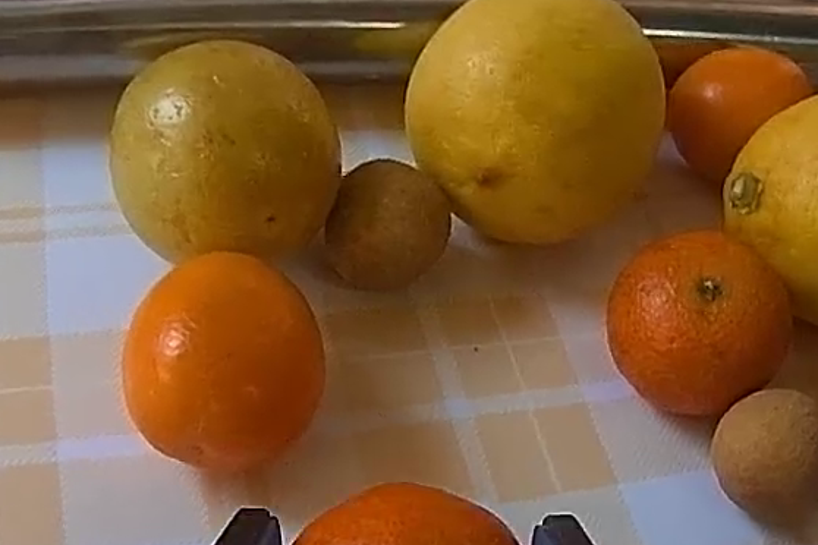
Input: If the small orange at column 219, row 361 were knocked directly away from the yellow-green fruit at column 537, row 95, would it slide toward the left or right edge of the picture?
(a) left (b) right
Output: (a) left
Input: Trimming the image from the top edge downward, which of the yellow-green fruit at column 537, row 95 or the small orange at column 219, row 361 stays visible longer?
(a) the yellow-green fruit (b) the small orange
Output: (b) the small orange
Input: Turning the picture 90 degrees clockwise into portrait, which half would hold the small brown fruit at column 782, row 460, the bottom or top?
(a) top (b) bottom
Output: (b) bottom
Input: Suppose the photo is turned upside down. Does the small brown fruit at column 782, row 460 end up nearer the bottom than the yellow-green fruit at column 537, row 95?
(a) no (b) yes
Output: (a) no
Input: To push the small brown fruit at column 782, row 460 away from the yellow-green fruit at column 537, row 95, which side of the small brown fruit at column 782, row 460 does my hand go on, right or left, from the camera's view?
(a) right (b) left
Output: (b) left
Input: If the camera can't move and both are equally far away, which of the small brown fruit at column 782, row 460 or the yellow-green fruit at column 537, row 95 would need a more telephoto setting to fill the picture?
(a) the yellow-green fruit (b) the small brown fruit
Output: (b) the small brown fruit
